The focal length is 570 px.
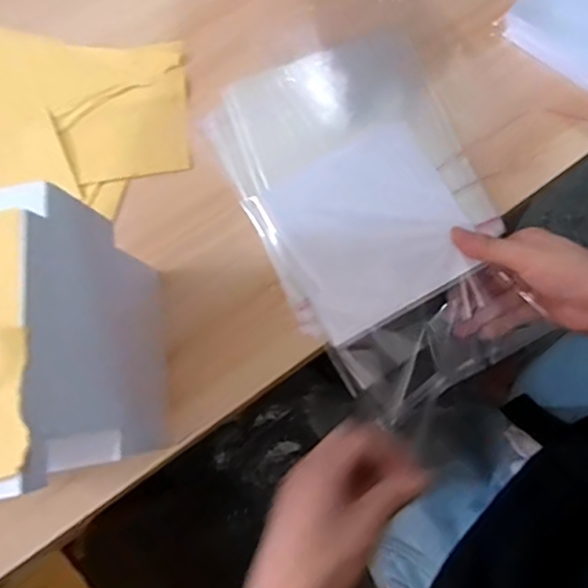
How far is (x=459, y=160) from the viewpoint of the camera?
1.665 ft

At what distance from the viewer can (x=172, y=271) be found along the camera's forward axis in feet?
1.768

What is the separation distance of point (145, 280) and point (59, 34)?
0.341 m

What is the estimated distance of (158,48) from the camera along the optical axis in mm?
578

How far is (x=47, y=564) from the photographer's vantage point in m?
1.115

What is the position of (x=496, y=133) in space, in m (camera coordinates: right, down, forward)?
(0.191, -0.152, 0.506)

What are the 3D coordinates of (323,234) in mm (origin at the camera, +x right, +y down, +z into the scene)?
(27, -55, 510)

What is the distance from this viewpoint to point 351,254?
0.497m

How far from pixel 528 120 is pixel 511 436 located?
0.302 metres

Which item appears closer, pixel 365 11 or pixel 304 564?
pixel 304 564

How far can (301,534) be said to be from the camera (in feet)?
1.269

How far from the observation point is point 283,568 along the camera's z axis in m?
0.375

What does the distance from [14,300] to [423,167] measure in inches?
12.77

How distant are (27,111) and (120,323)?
11.16 inches

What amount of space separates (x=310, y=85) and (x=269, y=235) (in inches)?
6.24

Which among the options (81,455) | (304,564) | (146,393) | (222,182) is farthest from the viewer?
(222,182)

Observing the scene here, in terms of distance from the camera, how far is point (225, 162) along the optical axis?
0.550 meters

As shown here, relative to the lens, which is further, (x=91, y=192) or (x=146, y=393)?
(x=91, y=192)

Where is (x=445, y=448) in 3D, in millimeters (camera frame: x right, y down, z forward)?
(168, 166, 634)

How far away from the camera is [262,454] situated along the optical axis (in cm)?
134.5

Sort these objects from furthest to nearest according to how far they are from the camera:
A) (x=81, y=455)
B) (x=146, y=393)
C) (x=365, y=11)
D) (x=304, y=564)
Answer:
1. (x=365, y=11)
2. (x=146, y=393)
3. (x=81, y=455)
4. (x=304, y=564)

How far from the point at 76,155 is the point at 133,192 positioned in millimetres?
71
